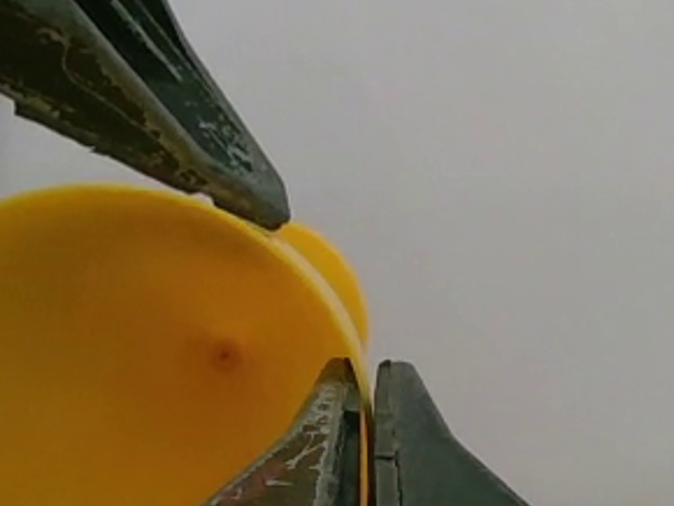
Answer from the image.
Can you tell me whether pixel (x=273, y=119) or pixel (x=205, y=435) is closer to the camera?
pixel (x=205, y=435)

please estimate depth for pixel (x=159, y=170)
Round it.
17 cm

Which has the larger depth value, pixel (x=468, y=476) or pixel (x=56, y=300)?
pixel (x=56, y=300)

